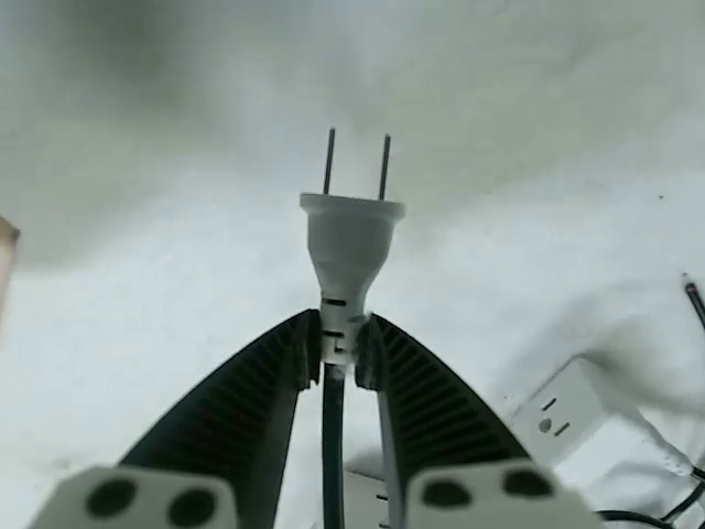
i need the depth for the table located at (166, 220) 14.3 centimeters
Estimate the depth separation of the white plug located at (350, 240) relative to the spot at pixel (192, 428). 2.8 centimeters
Determine the distance from the socket located at (561, 410) to the spot at pixel (581, 66). 12.1 centimeters
Camera-to-socket located at (561, 410) range? 18.8 centimeters
